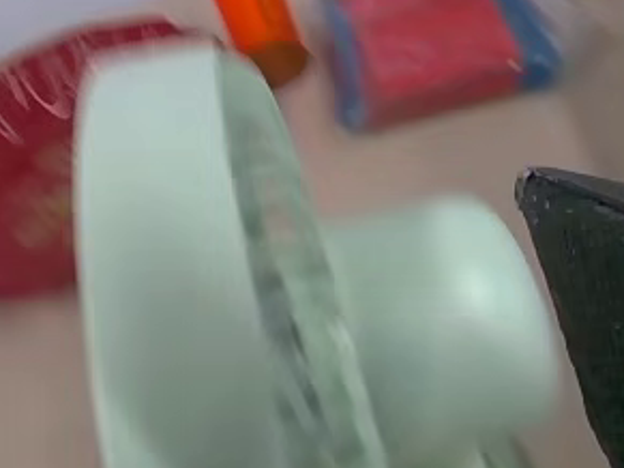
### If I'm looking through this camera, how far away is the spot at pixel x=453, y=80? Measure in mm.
471 mm.

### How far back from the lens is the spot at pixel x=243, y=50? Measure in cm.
53.3 cm.

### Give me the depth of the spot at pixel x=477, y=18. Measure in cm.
49.6 cm.

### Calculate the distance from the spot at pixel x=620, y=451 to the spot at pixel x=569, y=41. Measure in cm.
43.3 cm.

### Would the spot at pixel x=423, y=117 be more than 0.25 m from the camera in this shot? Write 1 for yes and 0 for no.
1

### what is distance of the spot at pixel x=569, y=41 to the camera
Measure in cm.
48.7 cm.

